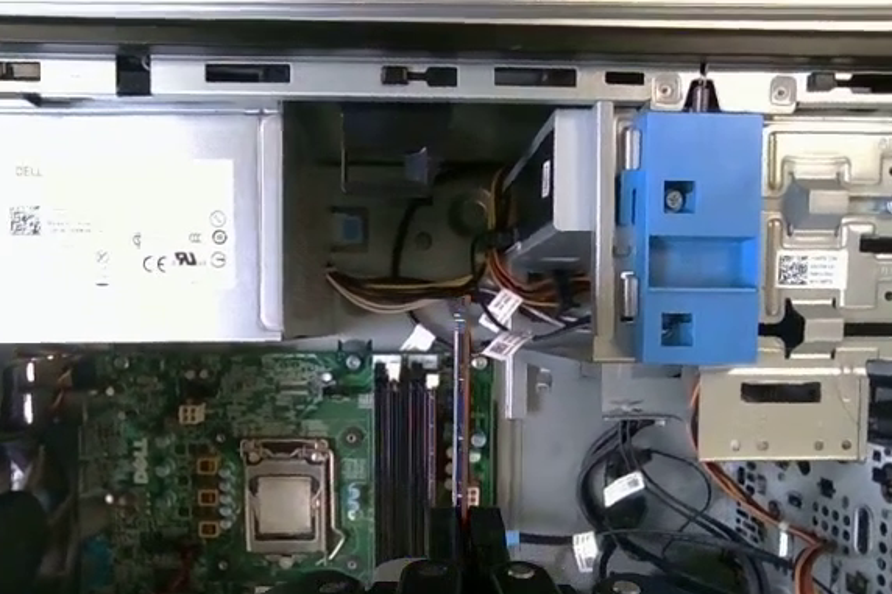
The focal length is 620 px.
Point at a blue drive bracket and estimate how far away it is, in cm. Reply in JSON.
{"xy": [690, 203], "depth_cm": 20.2}
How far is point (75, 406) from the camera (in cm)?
32.0
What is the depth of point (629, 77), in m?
0.200
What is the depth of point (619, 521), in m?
0.356
